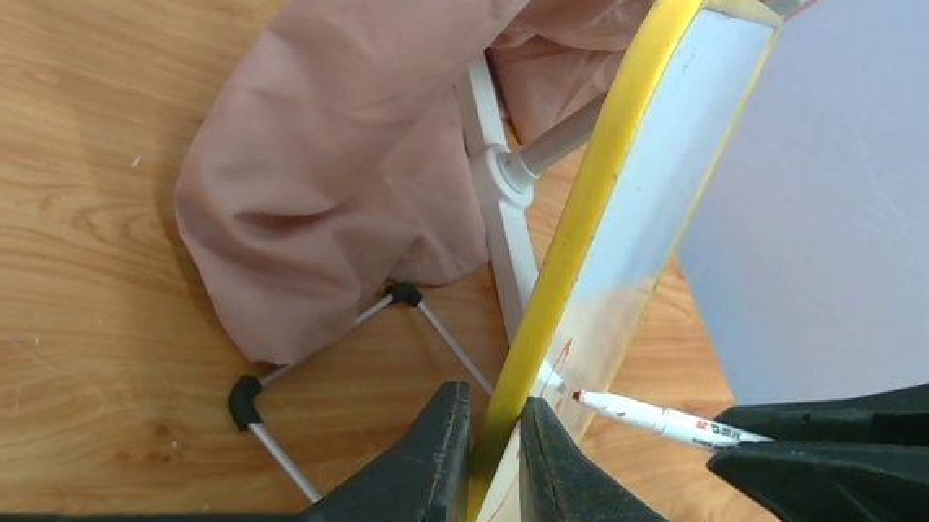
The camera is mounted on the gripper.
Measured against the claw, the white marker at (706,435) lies right.
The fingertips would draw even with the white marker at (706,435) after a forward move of 3.6 centimeters.
